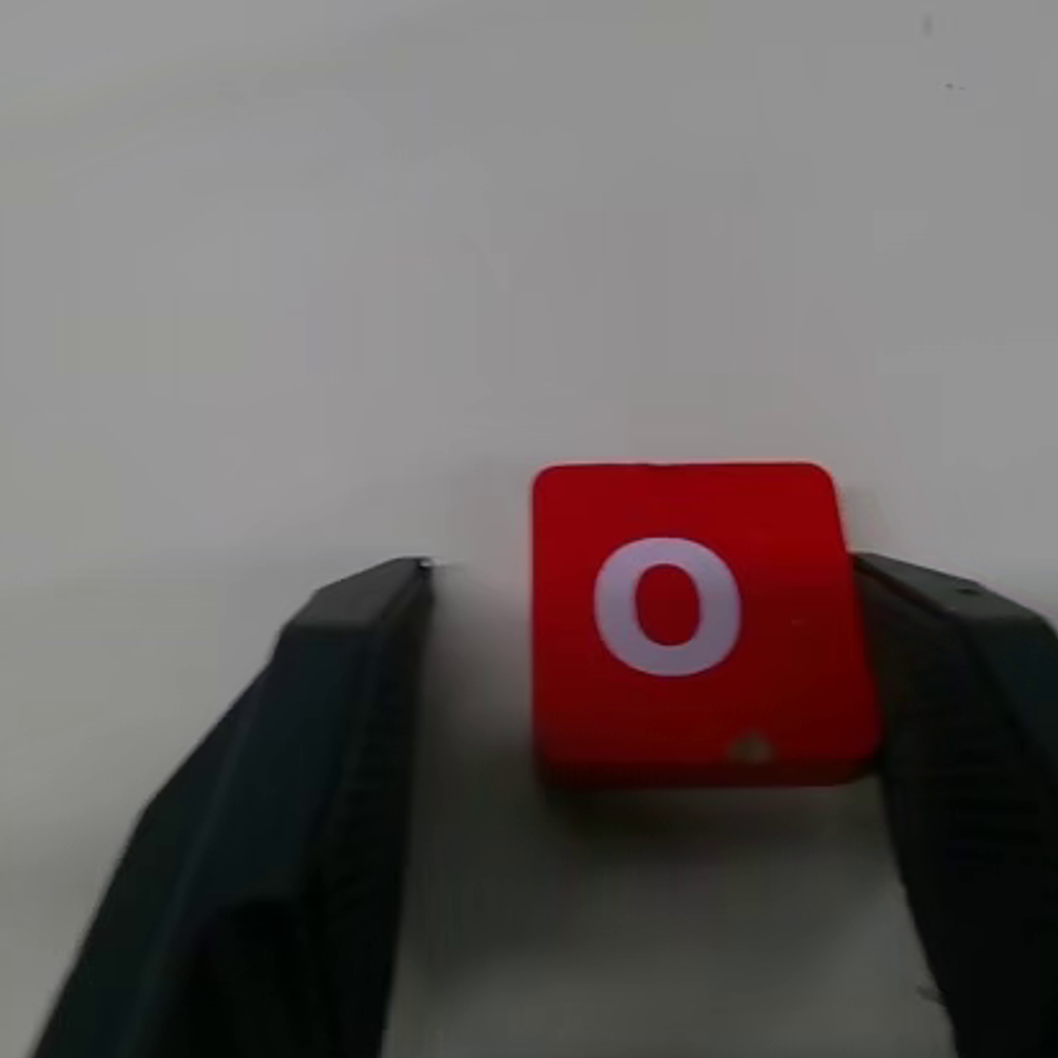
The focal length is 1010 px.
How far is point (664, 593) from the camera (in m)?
0.095
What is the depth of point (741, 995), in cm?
9.0
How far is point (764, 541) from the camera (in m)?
0.097
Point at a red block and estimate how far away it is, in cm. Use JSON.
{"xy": [695, 610], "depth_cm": 9.4}
